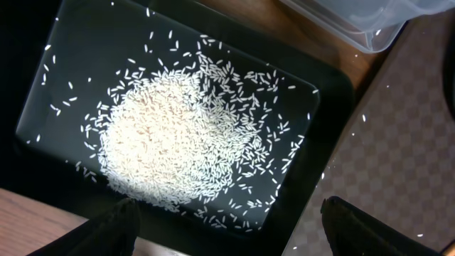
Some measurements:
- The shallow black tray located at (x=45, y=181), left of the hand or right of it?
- Left.
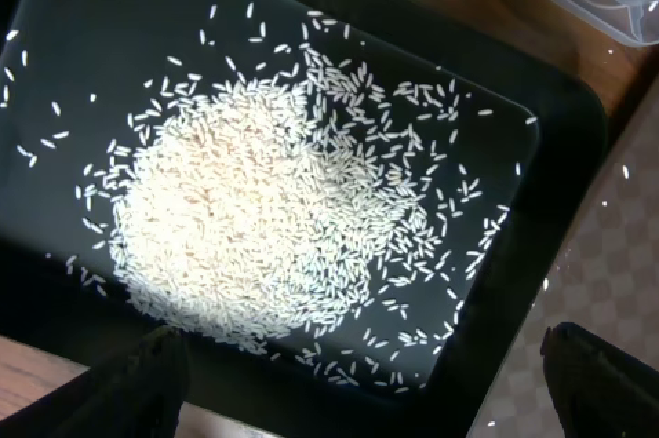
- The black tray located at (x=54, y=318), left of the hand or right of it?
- Left.
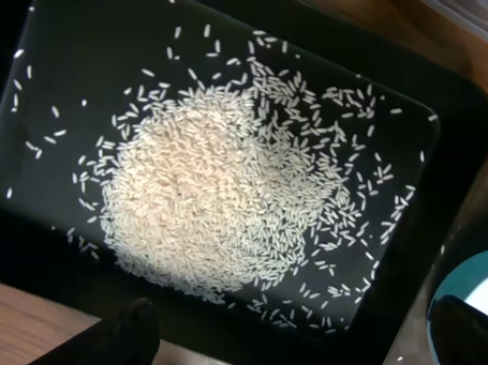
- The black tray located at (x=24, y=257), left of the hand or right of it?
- Left.
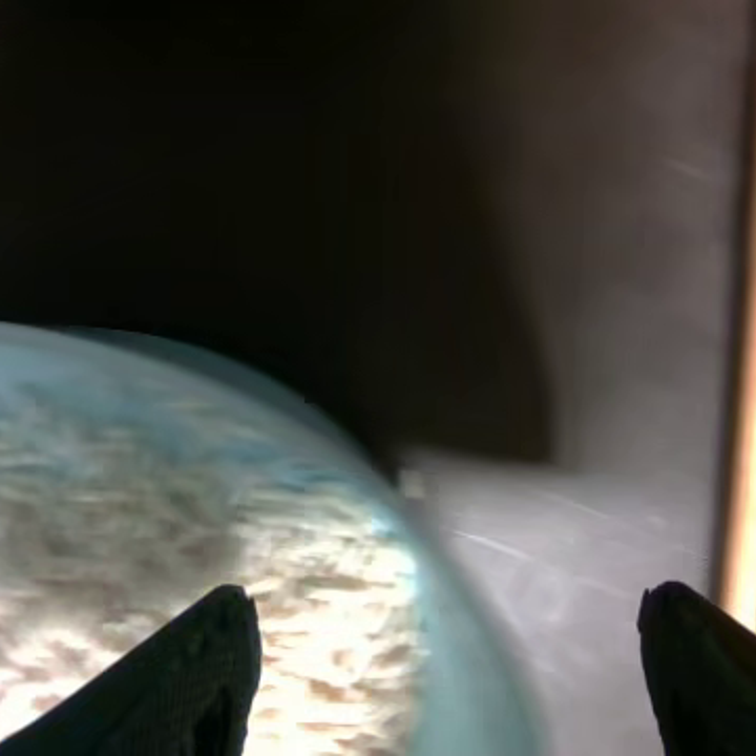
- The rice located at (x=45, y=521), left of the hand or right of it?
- Left.
